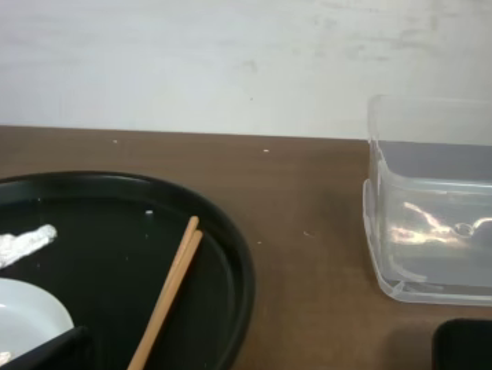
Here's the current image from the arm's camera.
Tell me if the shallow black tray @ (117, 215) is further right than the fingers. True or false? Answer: False.
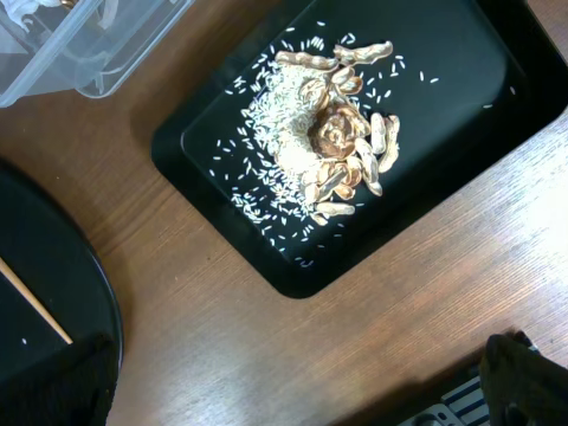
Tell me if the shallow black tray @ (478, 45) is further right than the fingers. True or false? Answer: True.
